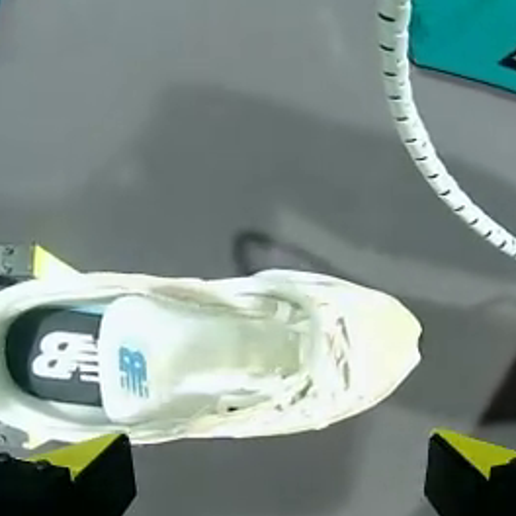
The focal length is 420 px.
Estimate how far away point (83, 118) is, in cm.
26.9
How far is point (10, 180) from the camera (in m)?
0.253
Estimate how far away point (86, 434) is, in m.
0.189
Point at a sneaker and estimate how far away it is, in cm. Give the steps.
Location: (214, 360)
Edge pixels: (183, 278), (183, 438)
Size in pixels = 438 - 278 = 160 px
Real size ≈ 8.1 cm
Depth = focal length * real size / size in pixels = 420 * 8.1 / 160 = 21.3 cm
